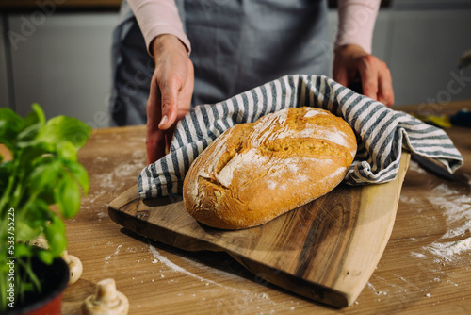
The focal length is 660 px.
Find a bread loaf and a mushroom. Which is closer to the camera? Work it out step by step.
Bread loaf: at (268, 168), depth ≈ 91.5 cm
Mushroom: at (73, 267), depth ≈ 82.0 cm
Depths: 82.0 < 91.5
Answer: mushroom
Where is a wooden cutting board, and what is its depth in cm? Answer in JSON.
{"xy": [289, 240], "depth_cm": 87.2}
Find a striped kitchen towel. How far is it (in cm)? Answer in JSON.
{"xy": [304, 92], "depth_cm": 110.3}
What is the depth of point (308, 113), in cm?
102.5
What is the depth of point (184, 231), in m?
0.897
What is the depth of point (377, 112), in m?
1.030
